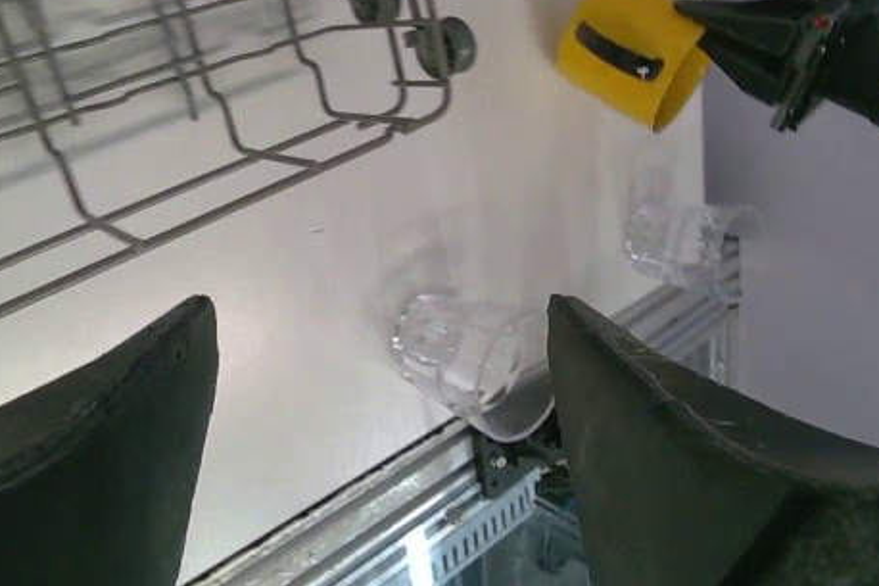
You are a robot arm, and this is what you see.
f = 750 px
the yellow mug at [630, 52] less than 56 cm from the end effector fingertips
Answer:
Yes.
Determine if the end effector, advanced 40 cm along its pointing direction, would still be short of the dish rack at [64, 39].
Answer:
No.
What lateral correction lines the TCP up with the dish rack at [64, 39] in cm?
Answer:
left by 14.8
